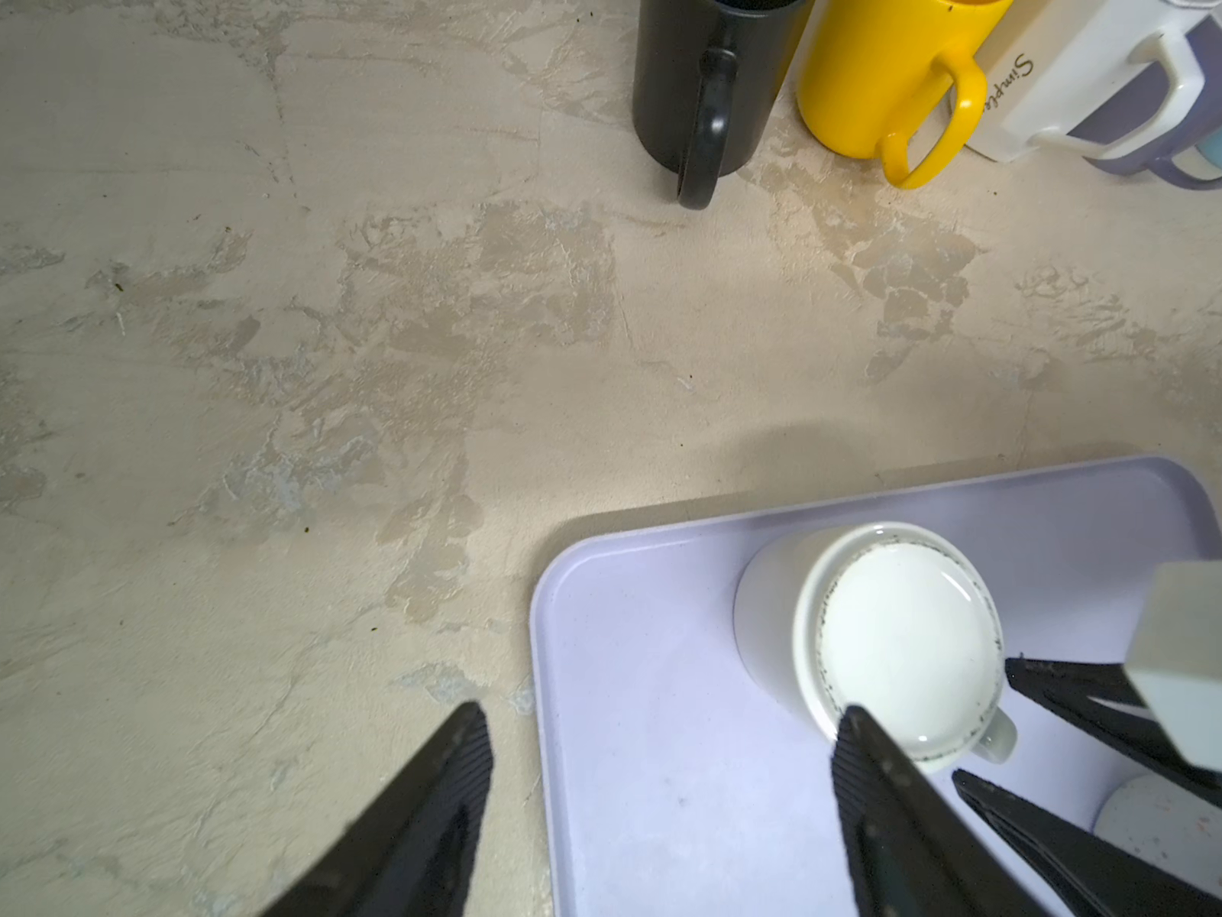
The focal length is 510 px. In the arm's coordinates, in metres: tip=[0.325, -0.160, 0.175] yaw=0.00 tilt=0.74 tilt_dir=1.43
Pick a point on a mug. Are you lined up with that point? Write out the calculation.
Mug: at (906, 650)
Spot straight below the gripper: (620, 648)
Offset right in the image: about 0.098 m
Offset up in the image: about 0.005 m
Image right, in the arm's axes = (cos(yaw), sin(yaw)) = (cos(0.00), sin(0.00)) = (1.000, 0.000)
Image up, in the arm's axes = (-sin(yaw), cos(yaw)) = (0.000, 1.000)
Move = offset right * image right + offset up * image up = 0.098 * (1.000, 0.000) + 0.005 * (0.000, 1.000) = (0.098, 0.005) m
Goal = tip + move = (0.325, -0.160) + (0.098, 0.005) = (0.423, -0.155) m
Length of the move = sqrt(0.098^2 + 0.005^2) = 0.098 m
Lined up (within 0.02 m)? 0.098 >= 0.02, so no
